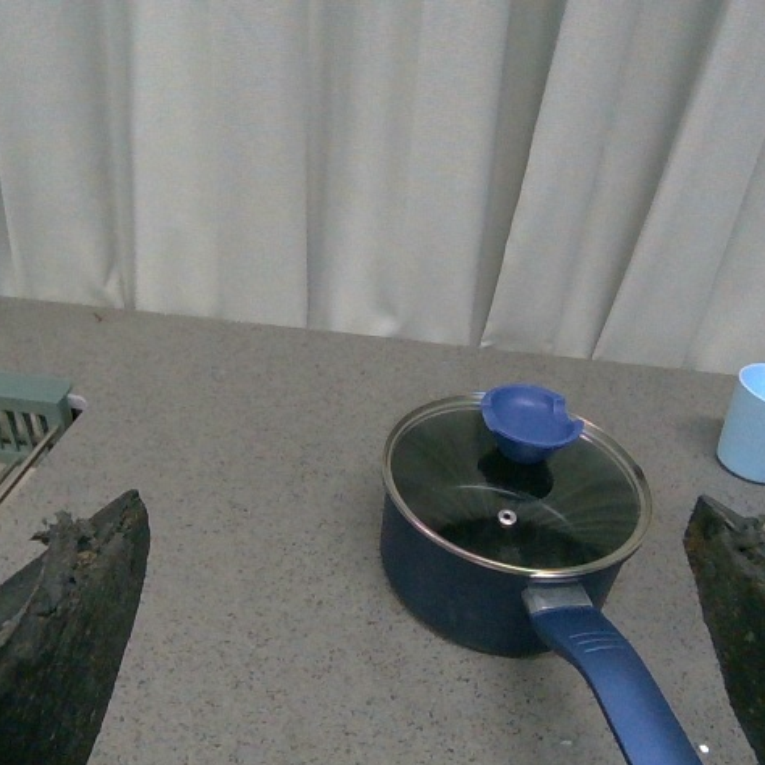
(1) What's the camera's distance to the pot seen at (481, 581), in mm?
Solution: roughly 351 millimetres
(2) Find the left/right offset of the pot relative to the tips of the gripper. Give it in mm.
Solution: right 61 millimetres
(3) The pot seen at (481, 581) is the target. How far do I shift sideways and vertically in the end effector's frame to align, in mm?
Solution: right 61 millimetres / down 196 millimetres
